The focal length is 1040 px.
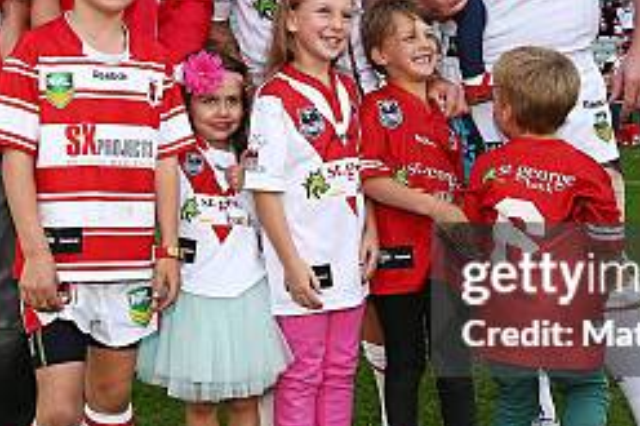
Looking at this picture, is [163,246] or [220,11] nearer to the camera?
[163,246]

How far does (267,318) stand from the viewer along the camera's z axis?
3089mm

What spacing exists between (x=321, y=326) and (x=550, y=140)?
0.87 metres

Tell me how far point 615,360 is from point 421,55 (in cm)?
110

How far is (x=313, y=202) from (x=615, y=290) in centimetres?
91

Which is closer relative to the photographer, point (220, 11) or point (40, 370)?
point (40, 370)

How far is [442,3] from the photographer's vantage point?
3.26 metres

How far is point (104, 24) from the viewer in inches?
112

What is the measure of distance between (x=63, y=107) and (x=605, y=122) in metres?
1.65

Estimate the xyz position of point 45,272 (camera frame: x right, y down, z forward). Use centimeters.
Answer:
(-70, 15, 267)

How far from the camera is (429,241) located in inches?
129

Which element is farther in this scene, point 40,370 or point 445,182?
point 445,182

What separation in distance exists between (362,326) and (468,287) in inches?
25.6

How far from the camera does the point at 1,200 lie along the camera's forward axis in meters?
3.04

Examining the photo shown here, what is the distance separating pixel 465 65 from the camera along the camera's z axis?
3.40 metres

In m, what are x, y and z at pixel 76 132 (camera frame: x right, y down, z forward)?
(-0.65, -0.21, 2.75)

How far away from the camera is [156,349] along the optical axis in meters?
3.04

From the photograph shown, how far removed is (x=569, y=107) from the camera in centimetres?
296

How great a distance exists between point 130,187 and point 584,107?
1.41 metres

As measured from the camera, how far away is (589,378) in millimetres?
2998

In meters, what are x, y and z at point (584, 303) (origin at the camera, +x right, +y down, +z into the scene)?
(0.73, 0.25, 2.95)
